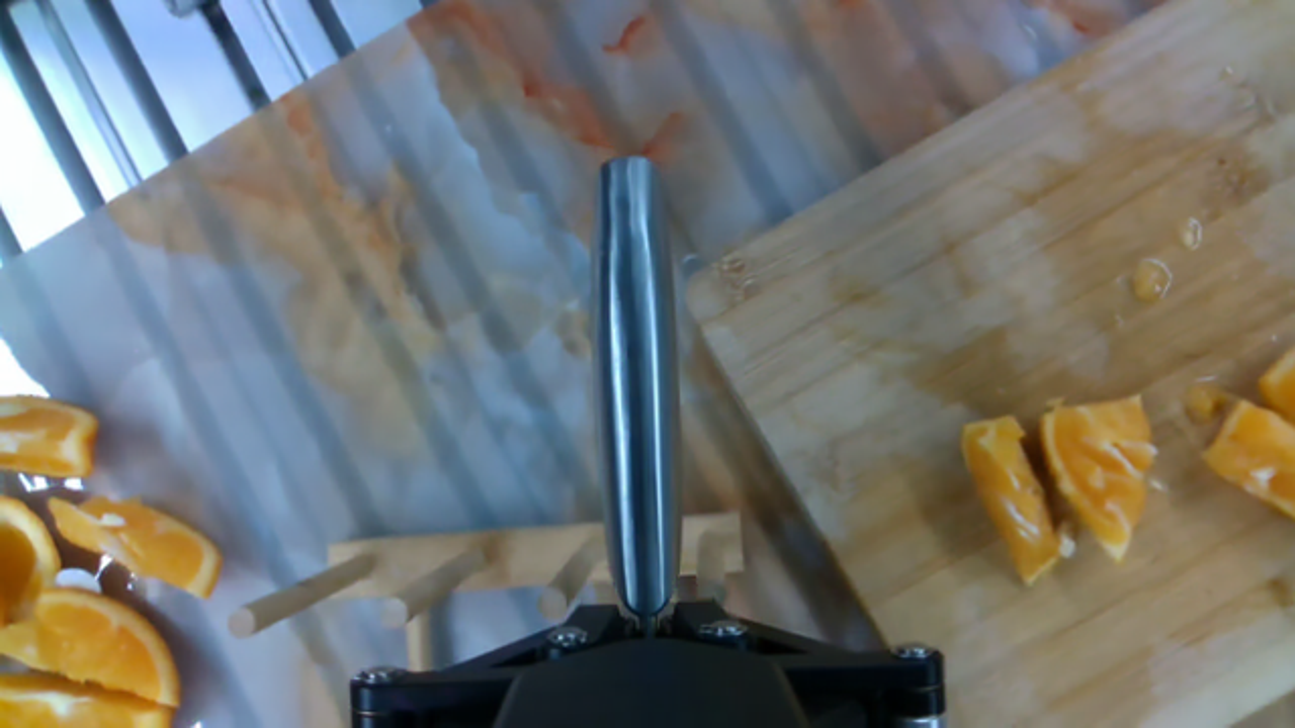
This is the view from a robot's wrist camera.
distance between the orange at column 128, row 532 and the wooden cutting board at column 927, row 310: 30.0 cm
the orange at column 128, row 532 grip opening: 2.1 cm
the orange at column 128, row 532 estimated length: 6.2 cm
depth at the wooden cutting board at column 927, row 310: 33.2 cm
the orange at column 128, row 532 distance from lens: 33.1 cm
